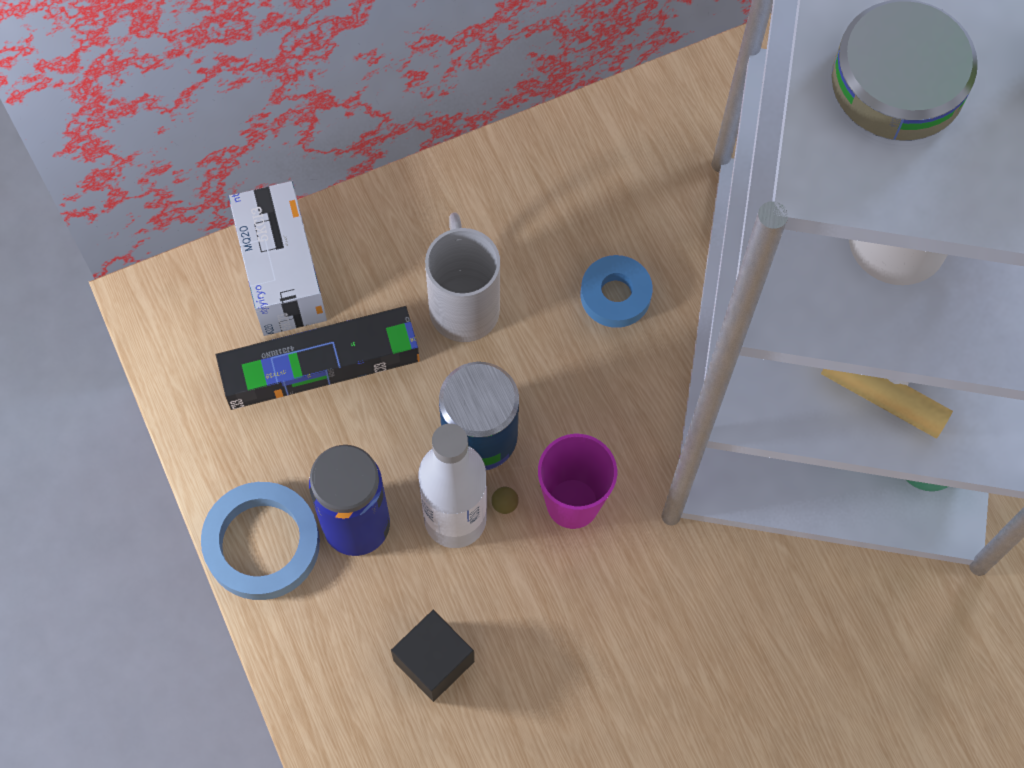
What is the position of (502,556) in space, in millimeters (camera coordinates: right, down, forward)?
(-9, 165, 1663)

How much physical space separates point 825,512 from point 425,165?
1.783ft

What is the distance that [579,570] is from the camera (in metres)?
1.66

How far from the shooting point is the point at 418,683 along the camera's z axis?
159.7 cm

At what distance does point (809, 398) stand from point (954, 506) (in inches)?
10.86

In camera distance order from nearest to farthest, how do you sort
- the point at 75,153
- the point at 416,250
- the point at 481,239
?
the point at 481,239 → the point at 416,250 → the point at 75,153

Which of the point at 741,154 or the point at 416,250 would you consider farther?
the point at 416,250

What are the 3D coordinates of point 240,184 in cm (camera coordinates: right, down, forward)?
(-32.9, -24.2, 211.5)

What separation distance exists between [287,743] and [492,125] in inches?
26.36

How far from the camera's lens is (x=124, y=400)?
8.204 ft

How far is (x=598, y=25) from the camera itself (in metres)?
2.15

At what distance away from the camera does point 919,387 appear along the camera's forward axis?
1483mm

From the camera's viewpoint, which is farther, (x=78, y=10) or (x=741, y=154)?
(x=78, y=10)

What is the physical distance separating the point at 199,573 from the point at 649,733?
3.225 ft

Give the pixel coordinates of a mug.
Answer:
[463, 272]

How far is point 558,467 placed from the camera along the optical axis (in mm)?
1649

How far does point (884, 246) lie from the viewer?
124.0cm

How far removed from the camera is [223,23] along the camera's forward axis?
1803 millimetres
